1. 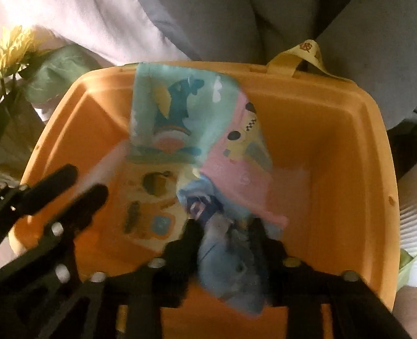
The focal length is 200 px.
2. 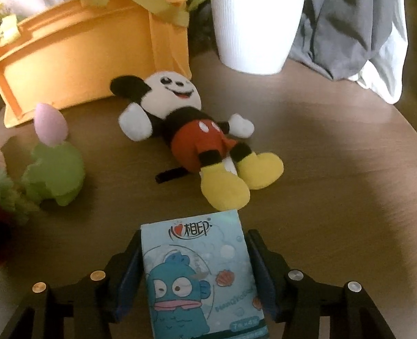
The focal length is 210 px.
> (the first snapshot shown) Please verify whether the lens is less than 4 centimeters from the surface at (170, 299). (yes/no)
No.
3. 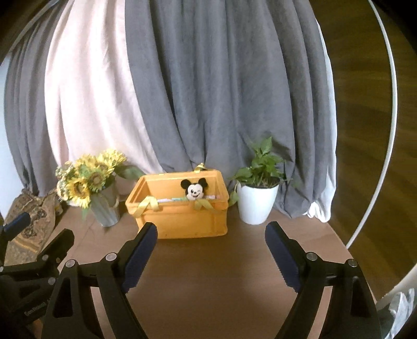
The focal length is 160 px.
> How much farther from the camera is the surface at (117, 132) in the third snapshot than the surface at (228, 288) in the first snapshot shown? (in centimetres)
40.9 centimeters.
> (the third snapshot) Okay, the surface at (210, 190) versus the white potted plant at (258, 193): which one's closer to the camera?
The white potted plant at (258, 193).
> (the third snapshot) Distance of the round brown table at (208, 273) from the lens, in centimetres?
36.1 centimeters.
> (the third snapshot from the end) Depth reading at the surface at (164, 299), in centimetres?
5.9 centimeters.
